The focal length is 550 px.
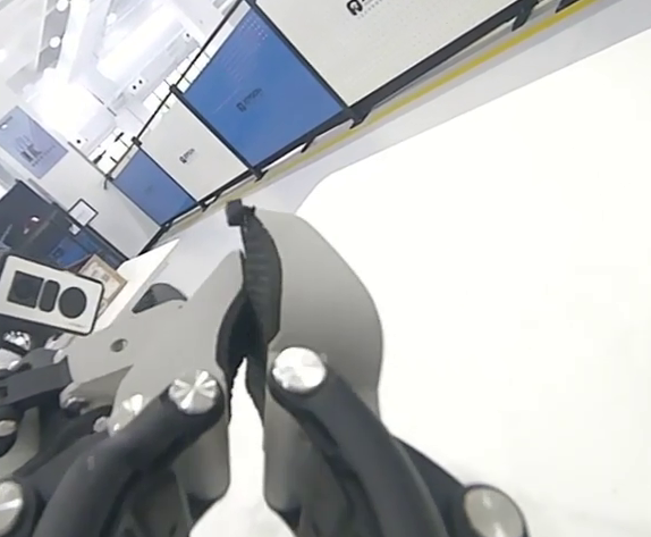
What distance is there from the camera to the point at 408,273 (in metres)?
0.44

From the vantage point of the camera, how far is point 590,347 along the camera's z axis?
275 millimetres

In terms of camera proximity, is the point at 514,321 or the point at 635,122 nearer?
the point at 514,321

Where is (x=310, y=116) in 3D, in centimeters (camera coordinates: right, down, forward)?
(-10.9, -104.6, 347.3)

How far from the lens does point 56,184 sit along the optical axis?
4747 millimetres

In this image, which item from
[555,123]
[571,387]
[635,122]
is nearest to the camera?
[571,387]

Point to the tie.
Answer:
(233, 215)

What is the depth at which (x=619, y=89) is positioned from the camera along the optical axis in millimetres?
415

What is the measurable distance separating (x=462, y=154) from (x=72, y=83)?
7.85 m

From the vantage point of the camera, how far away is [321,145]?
11.442ft

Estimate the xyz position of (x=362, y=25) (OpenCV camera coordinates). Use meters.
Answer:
(0.193, -1.332, 2.803)

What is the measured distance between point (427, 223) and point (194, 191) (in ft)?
14.66

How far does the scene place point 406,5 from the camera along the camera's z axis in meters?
2.63

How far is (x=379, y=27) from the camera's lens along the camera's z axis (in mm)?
2775

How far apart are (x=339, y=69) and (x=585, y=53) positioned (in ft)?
4.93

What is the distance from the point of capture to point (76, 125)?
272.86 inches

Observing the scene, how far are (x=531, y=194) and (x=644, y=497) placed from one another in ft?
0.77

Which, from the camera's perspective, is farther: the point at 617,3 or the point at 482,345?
the point at 617,3
